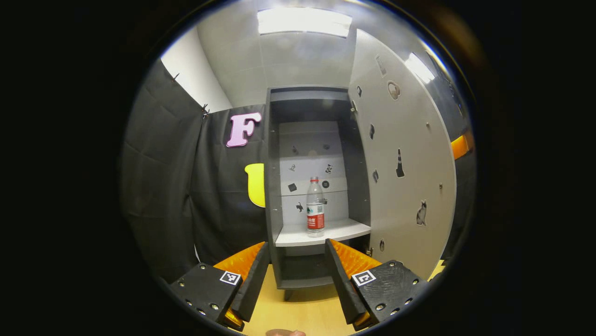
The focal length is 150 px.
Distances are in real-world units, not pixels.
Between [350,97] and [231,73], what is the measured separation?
8.400 feet

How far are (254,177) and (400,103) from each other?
3.036ft

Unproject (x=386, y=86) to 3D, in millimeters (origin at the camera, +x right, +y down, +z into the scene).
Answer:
(237, -252, 272)

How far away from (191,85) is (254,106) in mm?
1305

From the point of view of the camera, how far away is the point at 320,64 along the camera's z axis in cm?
182.7

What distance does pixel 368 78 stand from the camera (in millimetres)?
350

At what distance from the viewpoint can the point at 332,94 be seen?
53.7cm

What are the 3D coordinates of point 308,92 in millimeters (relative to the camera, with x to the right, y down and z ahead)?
(47, -367, 536)

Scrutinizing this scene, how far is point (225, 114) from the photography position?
117.5 centimetres

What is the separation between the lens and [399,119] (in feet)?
0.88

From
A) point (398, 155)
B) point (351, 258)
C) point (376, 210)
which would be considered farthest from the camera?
point (376, 210)

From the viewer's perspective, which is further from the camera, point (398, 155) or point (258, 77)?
point (258, 77)

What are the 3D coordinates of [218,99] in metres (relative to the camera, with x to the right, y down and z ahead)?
(-1.488, -1.541, 2.219)

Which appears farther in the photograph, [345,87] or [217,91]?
[217,91]

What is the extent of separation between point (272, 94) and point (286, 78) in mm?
2225

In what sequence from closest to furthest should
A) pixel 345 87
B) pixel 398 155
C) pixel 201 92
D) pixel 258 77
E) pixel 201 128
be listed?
pixel 398 155 → pixel 345 87 → pixel 201 128 → pixel 201 92 → pixel 258 77

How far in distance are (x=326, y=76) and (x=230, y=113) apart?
6.366ft

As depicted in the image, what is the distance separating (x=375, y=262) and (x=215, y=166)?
1.17m

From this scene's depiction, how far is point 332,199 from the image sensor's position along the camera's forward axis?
751mm

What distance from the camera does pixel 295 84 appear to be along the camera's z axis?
230.9 cm

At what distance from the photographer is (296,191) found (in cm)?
76.4

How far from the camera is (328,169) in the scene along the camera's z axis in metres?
0.78

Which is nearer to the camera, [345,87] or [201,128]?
[345,87]
